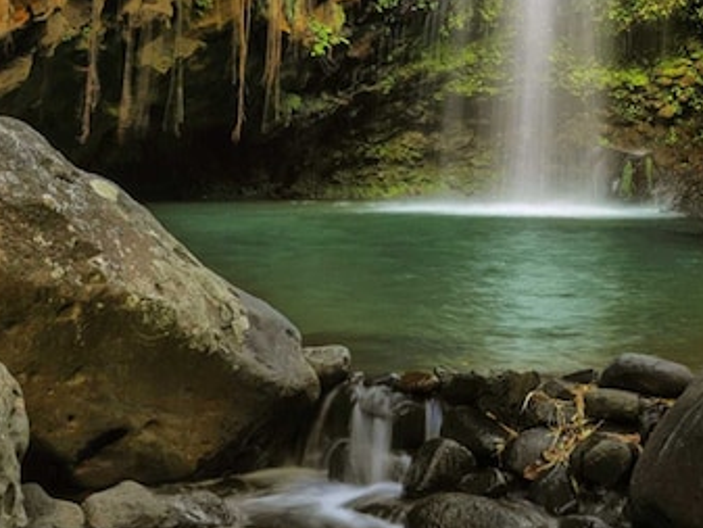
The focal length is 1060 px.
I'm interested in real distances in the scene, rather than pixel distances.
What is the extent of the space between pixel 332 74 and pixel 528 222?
3.97 m

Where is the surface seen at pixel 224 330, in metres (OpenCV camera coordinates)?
(-0.52, 0.27, 4.31)

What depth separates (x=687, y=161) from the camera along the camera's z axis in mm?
14320

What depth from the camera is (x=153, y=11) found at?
35.4ft

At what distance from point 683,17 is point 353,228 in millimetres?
5773

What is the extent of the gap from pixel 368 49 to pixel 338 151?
193cm

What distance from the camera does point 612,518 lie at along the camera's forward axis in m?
3.96

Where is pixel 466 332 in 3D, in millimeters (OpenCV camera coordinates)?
(639, 383, 6191)

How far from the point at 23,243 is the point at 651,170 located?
11581 mm

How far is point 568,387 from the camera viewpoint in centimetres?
477

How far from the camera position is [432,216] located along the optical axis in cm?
1288

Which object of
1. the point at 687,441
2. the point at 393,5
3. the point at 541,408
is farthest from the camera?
the point at 393,5

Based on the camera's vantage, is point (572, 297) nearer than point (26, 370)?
No

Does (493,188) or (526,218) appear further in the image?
(493,188)

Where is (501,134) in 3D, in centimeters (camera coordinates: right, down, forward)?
(208, -184, 1511)

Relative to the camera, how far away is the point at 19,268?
13.0 ft

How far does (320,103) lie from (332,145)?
1.07 metres

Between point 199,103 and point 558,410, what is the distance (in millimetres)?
9582

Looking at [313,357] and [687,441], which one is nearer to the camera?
[687,441]

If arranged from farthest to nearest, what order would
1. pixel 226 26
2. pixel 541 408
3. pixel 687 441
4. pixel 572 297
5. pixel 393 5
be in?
pixel 393 5, pixel 226 26, pixel 572 297, pixel 541 408, pixel 687 441

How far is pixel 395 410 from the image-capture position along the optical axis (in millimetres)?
4672

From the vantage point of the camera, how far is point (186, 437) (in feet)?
13.9

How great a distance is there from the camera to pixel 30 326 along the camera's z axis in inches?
157
